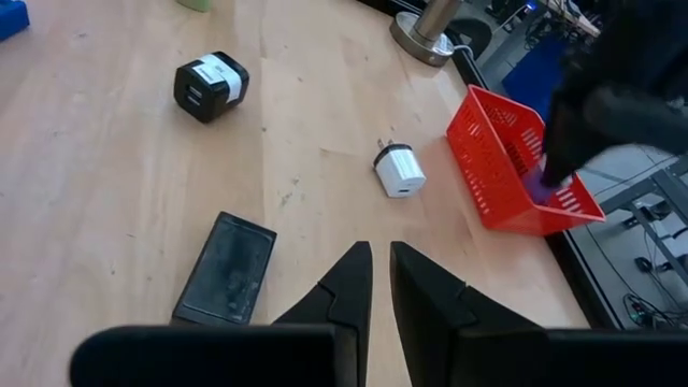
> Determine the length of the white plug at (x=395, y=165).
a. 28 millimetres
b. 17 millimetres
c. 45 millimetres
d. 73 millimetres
c.
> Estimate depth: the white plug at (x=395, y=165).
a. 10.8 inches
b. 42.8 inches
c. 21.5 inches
a.
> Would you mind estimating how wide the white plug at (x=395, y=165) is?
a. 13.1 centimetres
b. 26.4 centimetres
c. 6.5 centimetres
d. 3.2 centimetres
d.
